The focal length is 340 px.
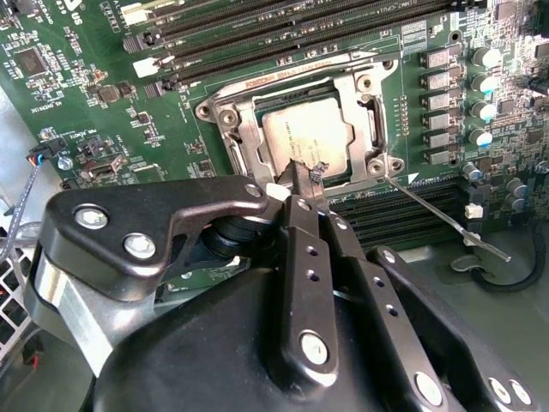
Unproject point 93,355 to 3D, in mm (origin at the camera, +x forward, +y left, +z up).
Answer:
(65, 35, -29)

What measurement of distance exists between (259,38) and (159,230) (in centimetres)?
11.5

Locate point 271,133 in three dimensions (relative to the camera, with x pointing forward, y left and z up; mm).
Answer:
(173, 1, 36)

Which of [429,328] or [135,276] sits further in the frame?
[429,328]

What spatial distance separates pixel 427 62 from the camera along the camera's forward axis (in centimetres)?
15.7

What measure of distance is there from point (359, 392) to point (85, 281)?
0.06m

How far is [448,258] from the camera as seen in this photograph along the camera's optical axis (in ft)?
0.70

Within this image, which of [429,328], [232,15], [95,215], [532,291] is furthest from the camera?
[532,291]

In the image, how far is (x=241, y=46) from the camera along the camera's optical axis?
157 mm

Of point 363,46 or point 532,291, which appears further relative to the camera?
point 532,291

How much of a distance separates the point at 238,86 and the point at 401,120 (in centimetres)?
8.7

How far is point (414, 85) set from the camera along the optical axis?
0.17 meters

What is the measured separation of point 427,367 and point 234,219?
6.4cm

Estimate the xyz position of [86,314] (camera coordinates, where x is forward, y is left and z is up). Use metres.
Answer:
(0.066, 0.037, -0.022)

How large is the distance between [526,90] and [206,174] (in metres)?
0.17

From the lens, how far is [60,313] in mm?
75

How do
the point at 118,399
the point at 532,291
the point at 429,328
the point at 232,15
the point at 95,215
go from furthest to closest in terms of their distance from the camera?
the point at 532,291
the point at 232,15
the point at 429,328
the point at 95,215
the point at 118,399

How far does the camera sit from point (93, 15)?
0.15 metres

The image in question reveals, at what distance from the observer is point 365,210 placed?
0.20 metres

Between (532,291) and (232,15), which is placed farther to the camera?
(532,291)

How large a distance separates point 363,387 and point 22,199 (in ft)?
0.52

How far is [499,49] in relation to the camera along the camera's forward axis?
0.16 meters

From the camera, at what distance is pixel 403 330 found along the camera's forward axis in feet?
0.26
